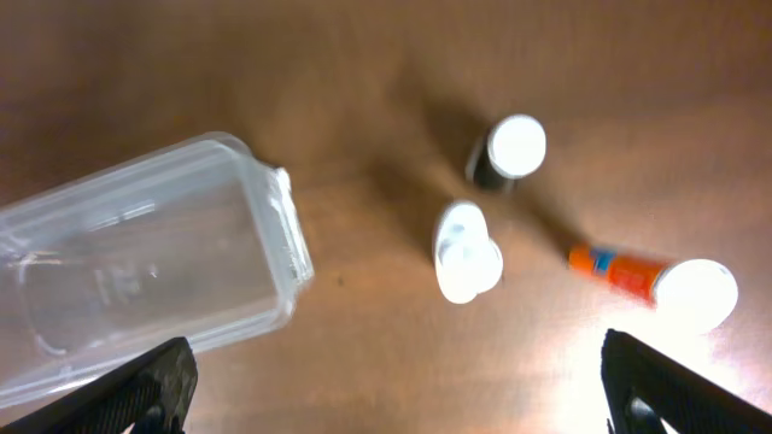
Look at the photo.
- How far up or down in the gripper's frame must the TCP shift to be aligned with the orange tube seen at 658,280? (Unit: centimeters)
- 4.4 cm down
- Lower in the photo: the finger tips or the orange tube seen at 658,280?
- the finger tips
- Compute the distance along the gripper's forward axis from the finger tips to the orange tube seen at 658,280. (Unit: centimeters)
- 10.0 cm
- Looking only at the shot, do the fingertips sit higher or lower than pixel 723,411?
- higher
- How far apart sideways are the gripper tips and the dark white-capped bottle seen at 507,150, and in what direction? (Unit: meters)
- 0.070 m to the right
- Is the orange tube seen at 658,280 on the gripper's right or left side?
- right
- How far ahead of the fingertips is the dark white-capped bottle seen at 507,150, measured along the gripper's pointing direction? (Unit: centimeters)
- 14.8 cm
